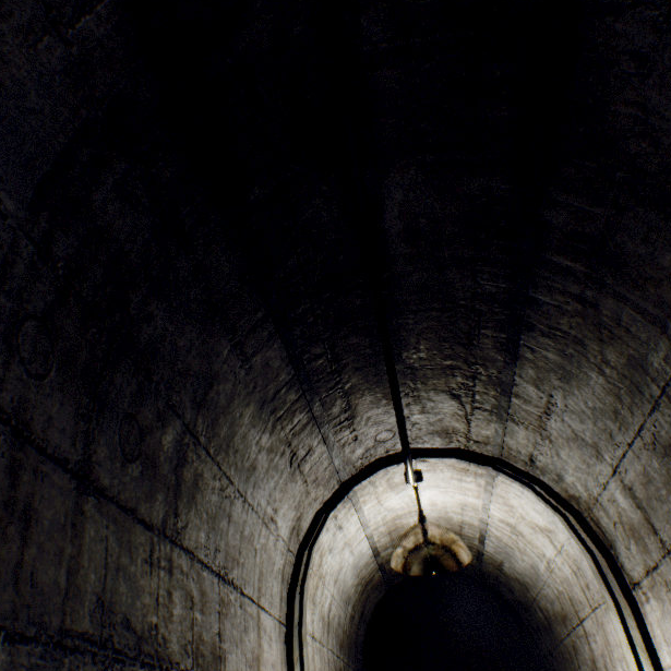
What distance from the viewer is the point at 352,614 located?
300 cm

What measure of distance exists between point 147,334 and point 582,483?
1.93 meters

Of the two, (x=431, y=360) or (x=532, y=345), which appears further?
(x=431, y=360)

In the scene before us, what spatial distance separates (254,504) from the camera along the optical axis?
4.95 ft

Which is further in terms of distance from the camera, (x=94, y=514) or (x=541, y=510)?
(x=541, y=510)

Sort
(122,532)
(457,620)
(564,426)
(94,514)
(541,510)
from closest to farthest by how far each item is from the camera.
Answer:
(94,514) < (122,532) < (564,426) < (541,510) < (457,620)

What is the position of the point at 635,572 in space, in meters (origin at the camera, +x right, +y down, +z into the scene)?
(1.33, 1.05, 1.56)

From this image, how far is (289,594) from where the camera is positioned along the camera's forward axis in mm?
1827

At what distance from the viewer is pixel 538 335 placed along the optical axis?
1.30 m

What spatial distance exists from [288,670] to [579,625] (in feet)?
6.20

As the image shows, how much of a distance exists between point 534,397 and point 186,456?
1.39 metres

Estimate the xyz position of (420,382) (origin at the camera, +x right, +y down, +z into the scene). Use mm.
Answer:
(396, 221, 1631)

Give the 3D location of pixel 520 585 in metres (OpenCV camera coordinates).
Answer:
(1.52, 2.06, 2.88)

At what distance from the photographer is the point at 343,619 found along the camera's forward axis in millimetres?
2787

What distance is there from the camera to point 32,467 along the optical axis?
0.71 metres

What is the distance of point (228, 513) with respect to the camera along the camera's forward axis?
1.36 metres

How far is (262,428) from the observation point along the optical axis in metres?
1.43

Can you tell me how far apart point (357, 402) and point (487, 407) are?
0.62m

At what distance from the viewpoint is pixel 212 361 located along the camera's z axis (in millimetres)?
1150

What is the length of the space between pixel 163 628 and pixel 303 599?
3.67 ft

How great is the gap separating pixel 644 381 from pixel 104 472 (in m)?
1.62

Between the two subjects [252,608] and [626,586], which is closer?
[252,608]

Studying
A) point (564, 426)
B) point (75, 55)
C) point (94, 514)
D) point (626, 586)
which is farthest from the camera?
point (626, 586)
